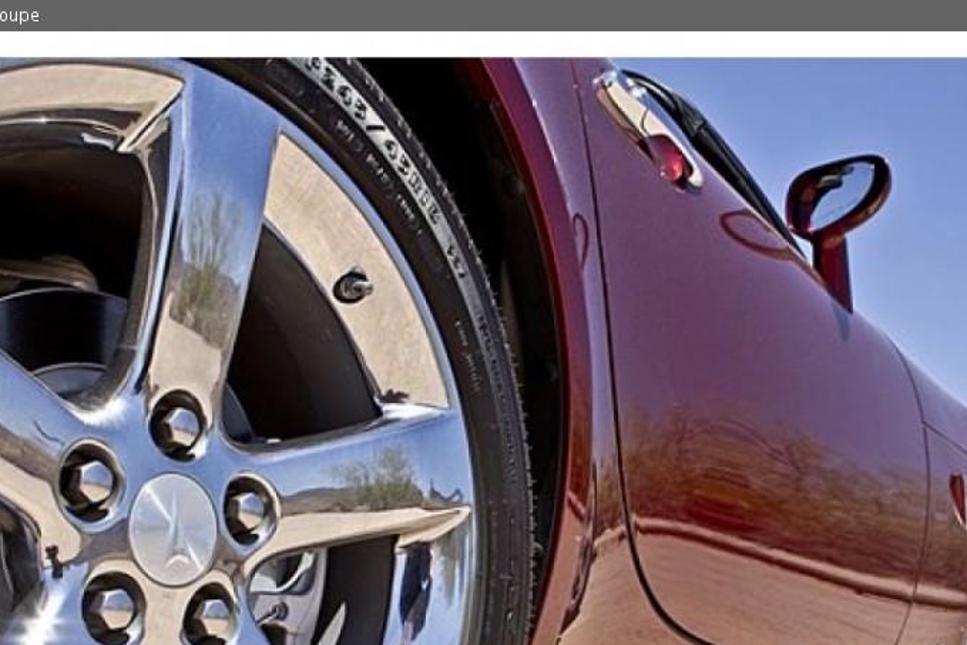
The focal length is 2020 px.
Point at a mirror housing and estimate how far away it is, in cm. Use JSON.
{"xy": [836, 212], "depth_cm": 310.4}
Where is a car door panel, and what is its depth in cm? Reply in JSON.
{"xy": [755, 426], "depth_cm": 239.5}
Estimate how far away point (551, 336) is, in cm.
210.7
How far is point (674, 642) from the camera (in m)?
2.340
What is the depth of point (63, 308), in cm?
184.5
